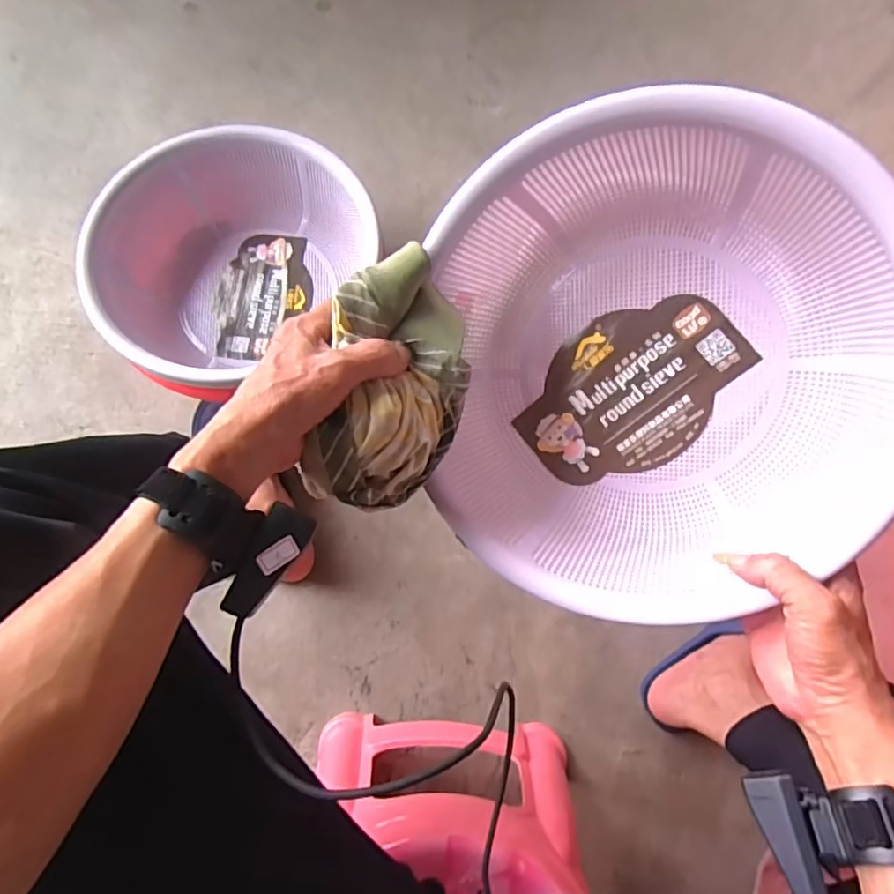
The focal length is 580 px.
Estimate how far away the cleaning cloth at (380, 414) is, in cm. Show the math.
Endpoints: (416, 242), (362, 509)
Physical size ≈ 19.8 cm
Size in pixels = sqrt((416 - 362)^2 + (509 - 242)^2) = 272 px
Depth = focal length * physical size / size in pixels = 580 * 19.8 / 272 = 42.2 cm
